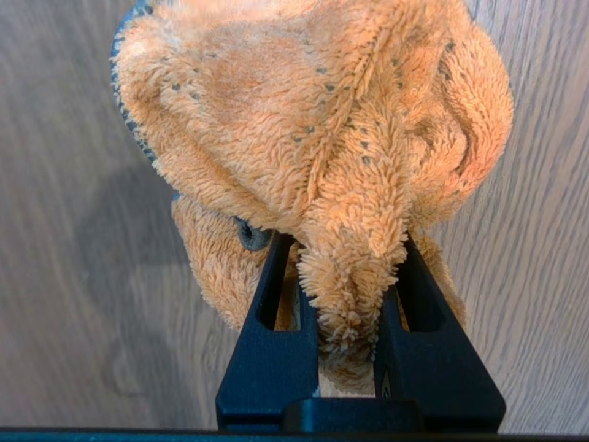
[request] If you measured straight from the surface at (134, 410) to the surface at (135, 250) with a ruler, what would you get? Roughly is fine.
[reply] I get 15 centimetres.
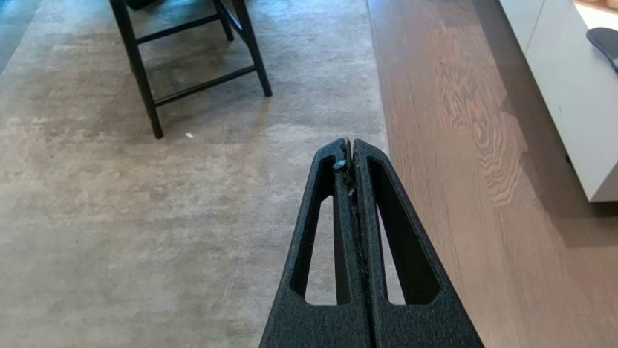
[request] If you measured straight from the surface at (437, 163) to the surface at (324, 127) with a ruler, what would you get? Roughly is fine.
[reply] I get 38 centimetres.
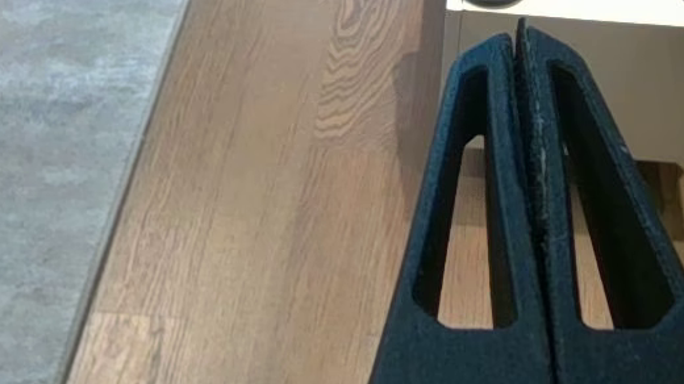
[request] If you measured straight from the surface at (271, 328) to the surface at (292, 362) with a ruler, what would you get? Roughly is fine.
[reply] I get 6 centimetres.
